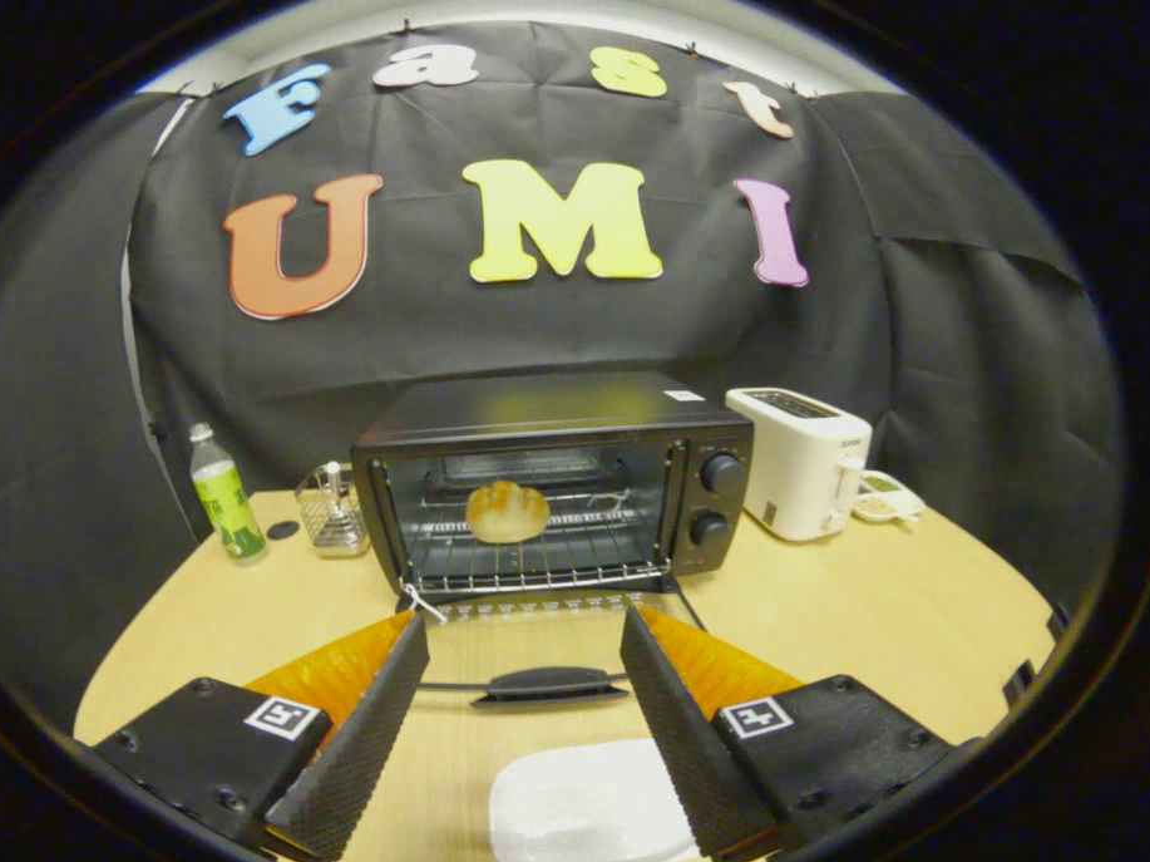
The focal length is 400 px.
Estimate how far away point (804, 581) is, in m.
0.332
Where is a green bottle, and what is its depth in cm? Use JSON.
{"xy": [226, 496], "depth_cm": 36.3}
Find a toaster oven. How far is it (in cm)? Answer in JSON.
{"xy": [554, 483], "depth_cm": 49.5}
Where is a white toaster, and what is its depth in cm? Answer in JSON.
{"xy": [803, 458], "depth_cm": 35.7}
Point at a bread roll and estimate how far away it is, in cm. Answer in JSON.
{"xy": [508, 513], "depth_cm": 34.0}
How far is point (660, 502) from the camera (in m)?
0.332
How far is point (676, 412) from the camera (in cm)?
31.7
